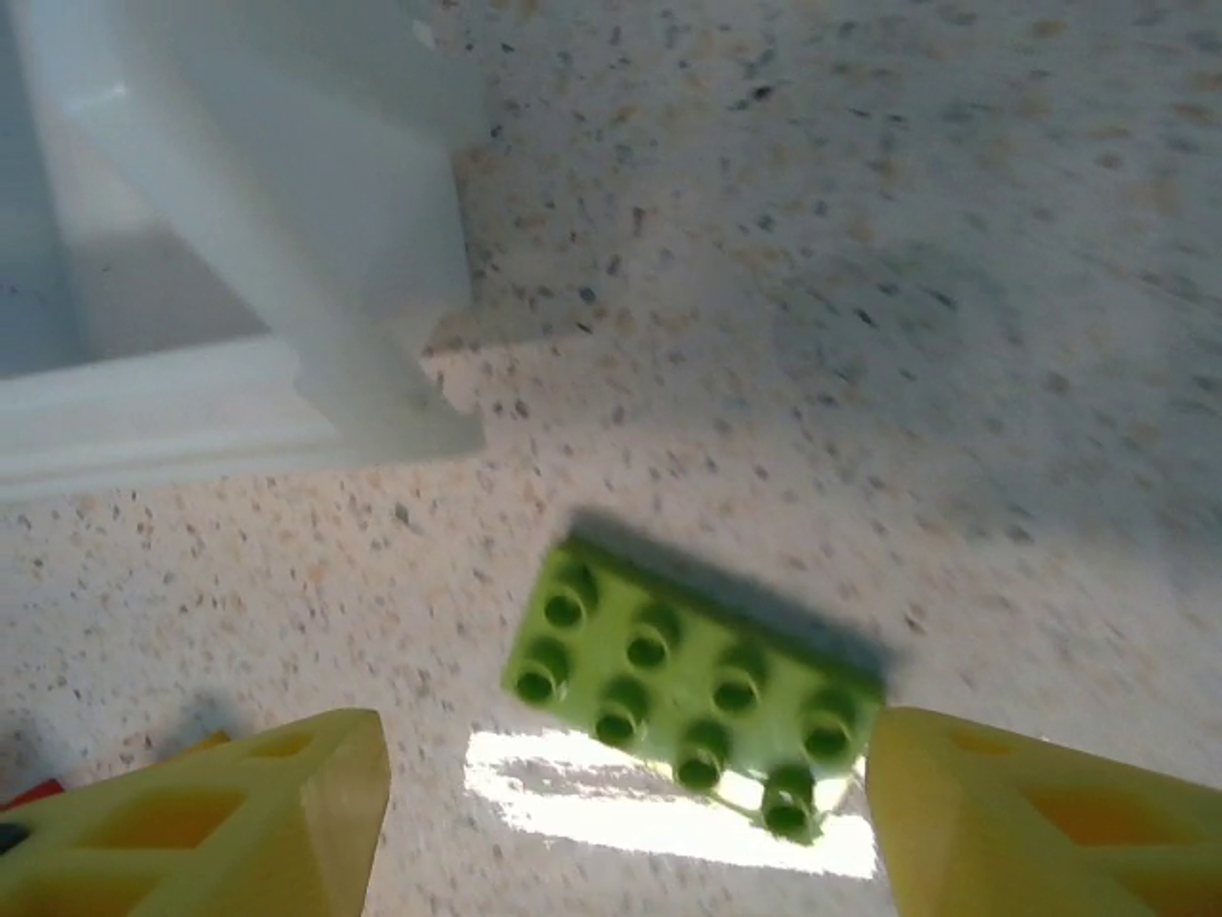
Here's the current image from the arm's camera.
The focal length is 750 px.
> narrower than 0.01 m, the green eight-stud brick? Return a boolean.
False
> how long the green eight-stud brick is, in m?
0.06 m
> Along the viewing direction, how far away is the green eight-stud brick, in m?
0.13 m
